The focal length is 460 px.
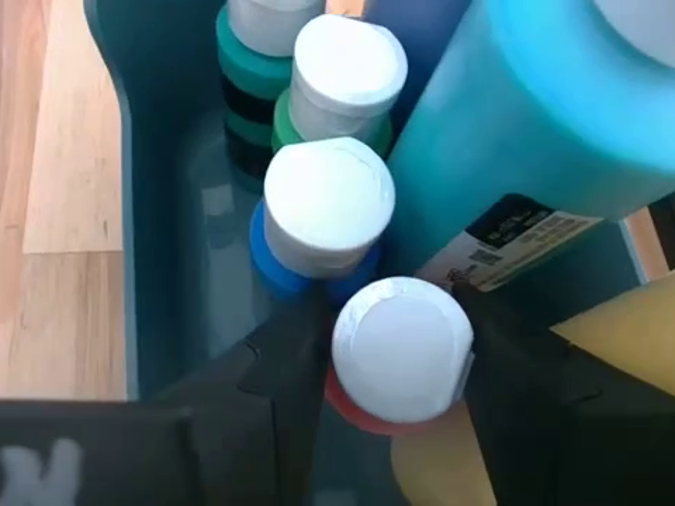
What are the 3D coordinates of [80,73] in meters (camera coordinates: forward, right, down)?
(0.205, -0.113, -0.079)

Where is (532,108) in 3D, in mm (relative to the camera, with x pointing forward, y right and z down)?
(67, 29, -21)

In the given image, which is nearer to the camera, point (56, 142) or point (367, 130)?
point (367, 130)

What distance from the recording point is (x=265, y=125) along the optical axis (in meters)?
0.149

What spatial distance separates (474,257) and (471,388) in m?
0.030

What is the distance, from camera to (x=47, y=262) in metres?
0.176

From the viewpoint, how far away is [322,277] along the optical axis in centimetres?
10.7

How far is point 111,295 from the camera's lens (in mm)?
176

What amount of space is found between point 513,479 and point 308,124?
0.284ft

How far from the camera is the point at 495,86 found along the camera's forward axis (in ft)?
0.232

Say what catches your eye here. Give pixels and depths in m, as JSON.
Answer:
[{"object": "large teal bottle", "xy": [568, 127], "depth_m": 0.065}, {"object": "white-capped blue bottle", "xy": [326, 208], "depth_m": 0.094}]

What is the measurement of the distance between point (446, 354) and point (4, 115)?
20.6 cm

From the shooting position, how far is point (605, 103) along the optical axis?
63 mm

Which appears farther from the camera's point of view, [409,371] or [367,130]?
[367,130]

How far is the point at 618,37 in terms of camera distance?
61 mm

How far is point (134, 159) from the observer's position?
5.38 inches

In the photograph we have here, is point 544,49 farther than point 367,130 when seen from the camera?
No

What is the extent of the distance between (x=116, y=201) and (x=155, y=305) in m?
0.069
